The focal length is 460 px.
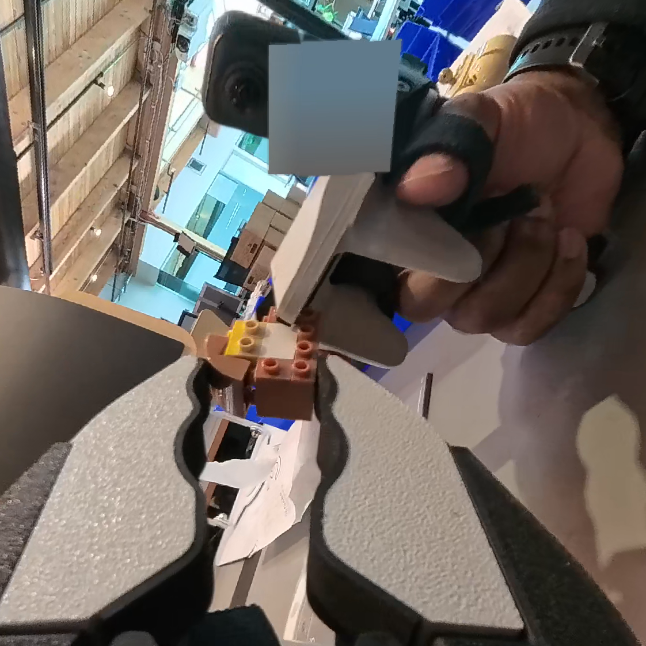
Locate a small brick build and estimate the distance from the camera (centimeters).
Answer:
(272,363), 12.5 centimeters

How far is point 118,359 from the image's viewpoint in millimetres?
618

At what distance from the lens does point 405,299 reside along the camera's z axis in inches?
8.20

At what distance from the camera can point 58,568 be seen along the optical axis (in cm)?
5.8

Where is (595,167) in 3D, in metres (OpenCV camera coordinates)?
(0.110, -0.061, 0.224)

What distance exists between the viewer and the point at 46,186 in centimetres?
442.9

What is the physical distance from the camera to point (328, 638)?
9.85 inches

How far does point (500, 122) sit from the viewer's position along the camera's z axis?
0.197 meters

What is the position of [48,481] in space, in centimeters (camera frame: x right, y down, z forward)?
(-5.0, 2.8, 7.4)

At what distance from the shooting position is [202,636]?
101mm

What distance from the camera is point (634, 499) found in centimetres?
16.2
